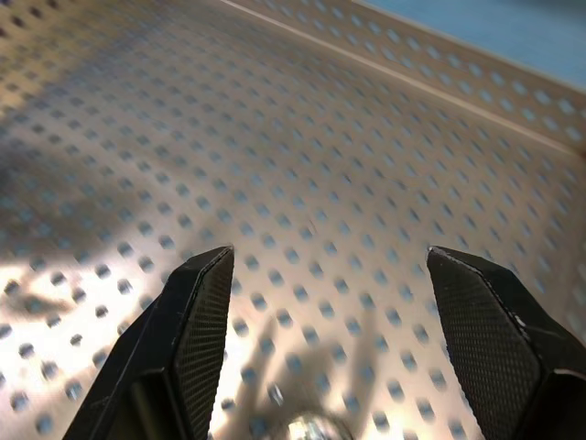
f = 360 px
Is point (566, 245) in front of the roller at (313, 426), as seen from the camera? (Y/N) N.
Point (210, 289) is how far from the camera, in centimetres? ~8.1 cm.
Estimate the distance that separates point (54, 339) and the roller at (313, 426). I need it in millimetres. ~120 mm.
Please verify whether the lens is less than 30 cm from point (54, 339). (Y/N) Y.
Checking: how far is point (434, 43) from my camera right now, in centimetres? ~24.9 cm.
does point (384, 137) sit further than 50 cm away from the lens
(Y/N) N.
